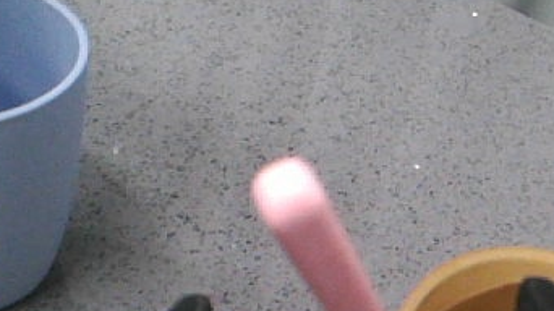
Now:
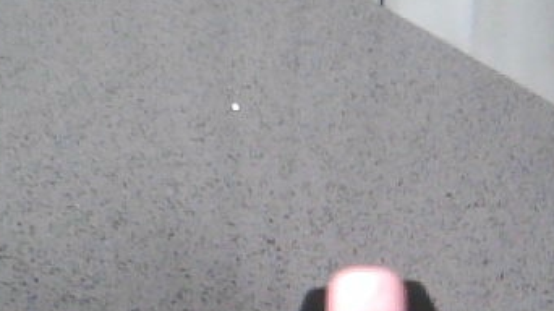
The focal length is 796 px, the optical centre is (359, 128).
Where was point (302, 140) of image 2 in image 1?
out of view
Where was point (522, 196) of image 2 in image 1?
out of view
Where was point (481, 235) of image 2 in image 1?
out of view
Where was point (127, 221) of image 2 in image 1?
out of view
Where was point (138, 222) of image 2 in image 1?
out of view
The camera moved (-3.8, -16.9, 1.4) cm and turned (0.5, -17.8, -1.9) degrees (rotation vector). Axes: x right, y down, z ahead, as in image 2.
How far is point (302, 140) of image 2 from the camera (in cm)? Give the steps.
Match in image 1: out of view, so can't triangulate
Depth ~ 56.6 cm
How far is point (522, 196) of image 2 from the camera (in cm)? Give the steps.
Match in image 1: out of view, so can't triangulate
Depth ~ 53.5 cm
